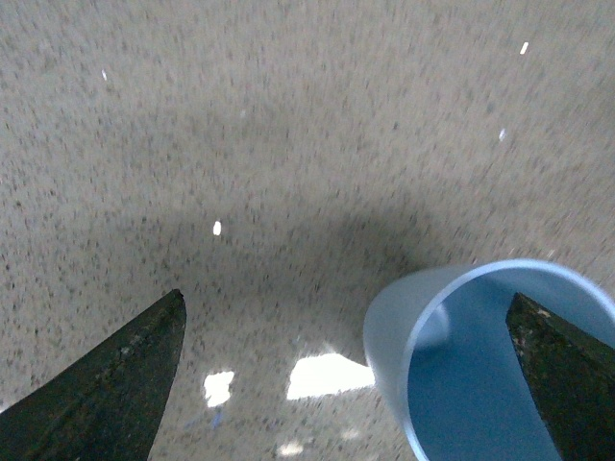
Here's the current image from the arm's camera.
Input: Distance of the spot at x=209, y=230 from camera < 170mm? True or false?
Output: false
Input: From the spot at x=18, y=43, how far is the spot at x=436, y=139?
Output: 251mm
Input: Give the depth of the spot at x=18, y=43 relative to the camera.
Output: 217mm
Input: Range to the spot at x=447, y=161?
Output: 238mm
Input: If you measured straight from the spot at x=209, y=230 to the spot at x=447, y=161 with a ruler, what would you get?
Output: 150mm
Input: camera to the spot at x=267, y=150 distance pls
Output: 226mm
